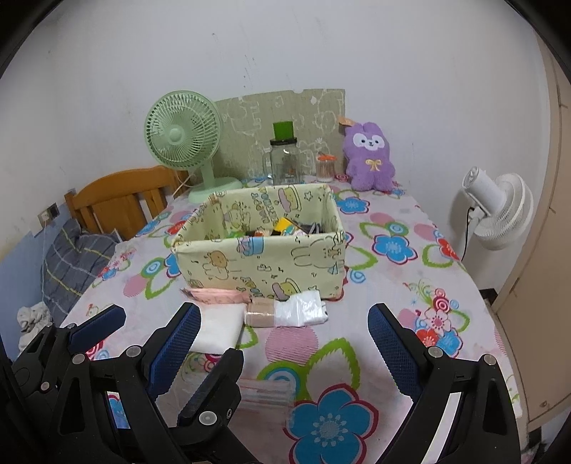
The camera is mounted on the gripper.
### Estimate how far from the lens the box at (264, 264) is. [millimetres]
233

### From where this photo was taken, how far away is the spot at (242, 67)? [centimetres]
50.3

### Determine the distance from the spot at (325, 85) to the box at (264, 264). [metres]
0.585

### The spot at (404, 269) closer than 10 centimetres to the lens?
no

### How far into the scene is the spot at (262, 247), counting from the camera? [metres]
0.219

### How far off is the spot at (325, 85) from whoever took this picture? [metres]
0.518

